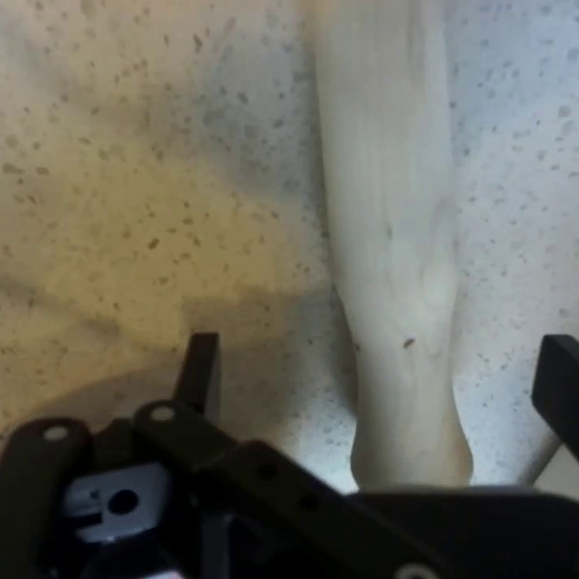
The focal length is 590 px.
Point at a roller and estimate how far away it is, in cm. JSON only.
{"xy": [390, 201], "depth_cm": 16.0}
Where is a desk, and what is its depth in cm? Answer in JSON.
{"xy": [29, 201], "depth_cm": 17.8}
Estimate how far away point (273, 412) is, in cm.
22.4
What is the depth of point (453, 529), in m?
0.089
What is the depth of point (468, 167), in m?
0.201
